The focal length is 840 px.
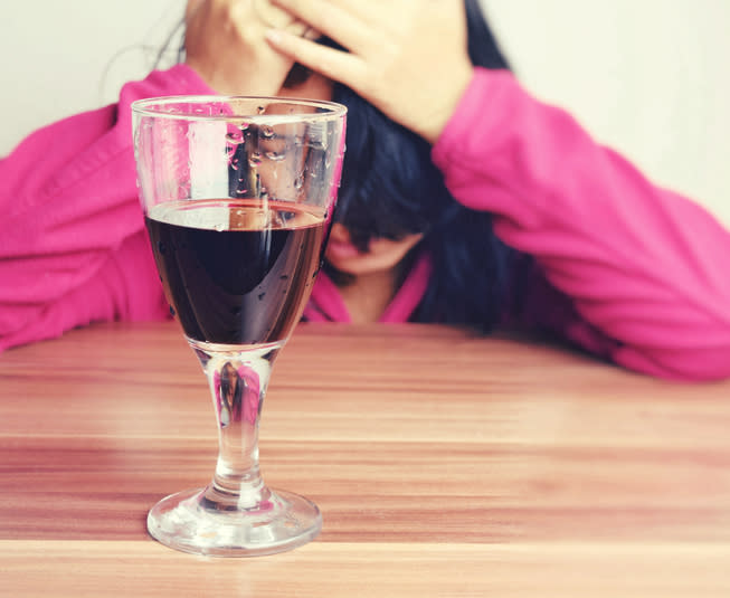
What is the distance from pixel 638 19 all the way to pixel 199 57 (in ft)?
3.35

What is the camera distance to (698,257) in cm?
92

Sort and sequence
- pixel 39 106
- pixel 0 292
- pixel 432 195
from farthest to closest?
pixel 39 106, pixel 432 195, pixel 0 292

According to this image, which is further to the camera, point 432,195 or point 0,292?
point 432,195

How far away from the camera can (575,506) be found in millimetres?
506

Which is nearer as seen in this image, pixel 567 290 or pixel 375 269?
pixel 567 290

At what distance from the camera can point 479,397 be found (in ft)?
2.31

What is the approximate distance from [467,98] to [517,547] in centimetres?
65

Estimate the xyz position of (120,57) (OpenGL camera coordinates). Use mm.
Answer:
(-436, 430, -1497)

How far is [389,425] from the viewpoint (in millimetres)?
625

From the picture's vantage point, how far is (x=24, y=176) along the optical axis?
0.95 m

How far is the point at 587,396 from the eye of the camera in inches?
29.0

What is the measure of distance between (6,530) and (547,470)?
0.33 metres

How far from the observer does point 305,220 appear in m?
0.43

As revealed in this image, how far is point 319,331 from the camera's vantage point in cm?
89

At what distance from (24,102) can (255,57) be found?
735 millimetres

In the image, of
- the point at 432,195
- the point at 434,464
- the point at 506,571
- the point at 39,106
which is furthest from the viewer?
the point at 39,106

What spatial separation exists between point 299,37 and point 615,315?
468 mm

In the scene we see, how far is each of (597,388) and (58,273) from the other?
1.88ft

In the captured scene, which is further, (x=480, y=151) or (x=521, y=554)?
(x=480, y=151)

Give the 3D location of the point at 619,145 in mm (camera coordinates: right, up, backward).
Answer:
(514, 309, -1696)

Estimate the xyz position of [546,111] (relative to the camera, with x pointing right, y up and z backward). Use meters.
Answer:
(0.22, 0.22, -1.00)

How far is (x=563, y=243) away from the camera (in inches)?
36.4
